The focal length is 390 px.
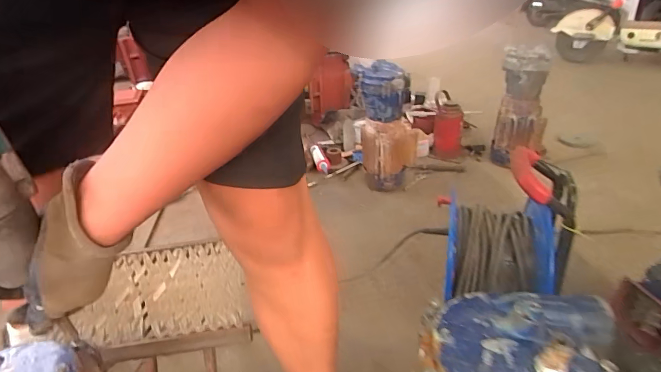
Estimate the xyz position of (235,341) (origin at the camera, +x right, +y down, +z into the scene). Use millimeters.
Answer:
(-153, 250, 625)

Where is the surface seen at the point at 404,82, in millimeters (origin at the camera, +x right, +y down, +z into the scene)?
(256, -355, 1335)

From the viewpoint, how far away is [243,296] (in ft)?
2.233

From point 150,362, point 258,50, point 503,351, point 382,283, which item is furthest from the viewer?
point 382,283

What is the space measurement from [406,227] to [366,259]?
0.604 ft

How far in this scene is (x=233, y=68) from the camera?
0.341 metres

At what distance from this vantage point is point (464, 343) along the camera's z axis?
1.247ft

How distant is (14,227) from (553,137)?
7.370ft

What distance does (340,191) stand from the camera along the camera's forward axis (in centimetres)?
161.3

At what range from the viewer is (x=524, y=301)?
393 millimetres

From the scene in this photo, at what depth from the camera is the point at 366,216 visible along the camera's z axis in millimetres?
1502

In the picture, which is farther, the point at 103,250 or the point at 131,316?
the point at 131,316

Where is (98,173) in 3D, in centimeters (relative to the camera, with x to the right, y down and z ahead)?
(-20.9, -1.1, 35.0)

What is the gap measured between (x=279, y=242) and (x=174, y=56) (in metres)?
0.214

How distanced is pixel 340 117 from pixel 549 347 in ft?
5.617

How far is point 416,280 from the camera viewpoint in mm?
1107

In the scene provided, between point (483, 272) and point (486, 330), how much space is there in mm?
392

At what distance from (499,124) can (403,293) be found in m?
0.923

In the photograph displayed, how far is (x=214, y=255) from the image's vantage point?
0.769m

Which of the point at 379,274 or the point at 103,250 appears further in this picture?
the point at 379,274

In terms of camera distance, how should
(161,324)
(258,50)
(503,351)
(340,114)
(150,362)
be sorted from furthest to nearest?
(340,114) → (150,362) → (161,324) → (503,351) → (258,50)

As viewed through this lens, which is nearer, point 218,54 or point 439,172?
point 218,54

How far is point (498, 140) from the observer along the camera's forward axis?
63.11 inches
